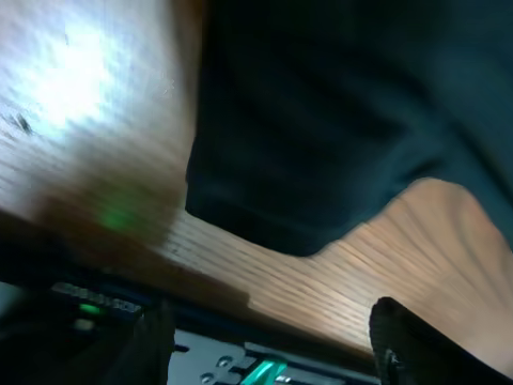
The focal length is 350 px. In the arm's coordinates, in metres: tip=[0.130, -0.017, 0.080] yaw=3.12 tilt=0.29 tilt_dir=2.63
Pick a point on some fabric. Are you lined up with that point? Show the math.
Fabric: at (369, 94)
Where the gripper would land: (222, 157)
Offset right in the picture ~ 0.074 m
Offset up in the picture ~ 0.028 m
Picture right, in the arm's axes = (cos(yaw), sin(yaw)) = (cos(3.12), sin(3.12)) = (-1.000, 0.022)
Picture up, in the arm's axes = (-sin(yaw), cos(yaw)) = (-0.022, -1.000)
Move = offset right * picture right + offset up * picture up = 0.074 * (-1.000, 0.022) + 0.028 * (-0.022, -1.000) = (-0.075, -0.026) m
New position = tip + move = (0.130, -0.017) + (-0.075, -0.026) = (0.055, -0.043) m
Length of the move = sqrt((-0.075)**2 + (-0.026)**2) = 0.079 m
Lined up (within 0.02 m)? 0.079 >= 0.02, so no
